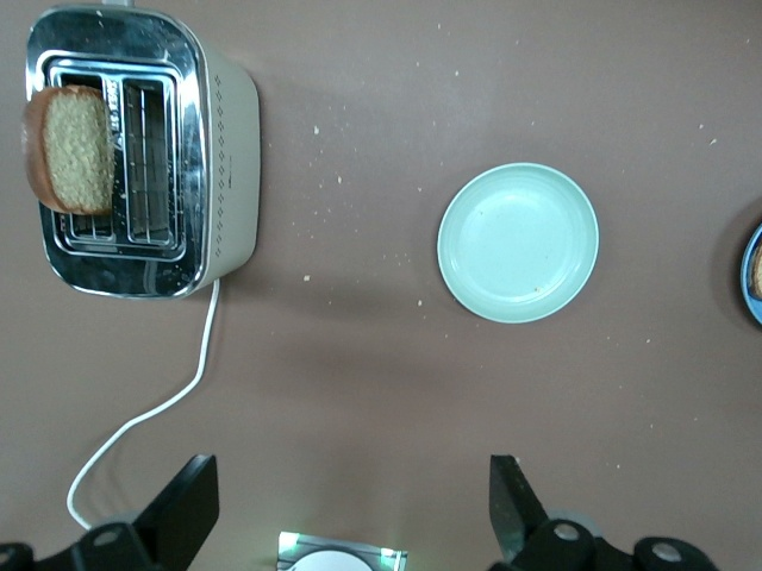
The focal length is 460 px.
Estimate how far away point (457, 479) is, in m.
0.666
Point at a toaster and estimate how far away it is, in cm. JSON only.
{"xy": [179, 228], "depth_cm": 41.2}
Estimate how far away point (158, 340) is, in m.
0.625
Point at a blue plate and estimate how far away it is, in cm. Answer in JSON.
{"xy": [517, 246], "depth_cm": 58.3}
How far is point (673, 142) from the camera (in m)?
0.556
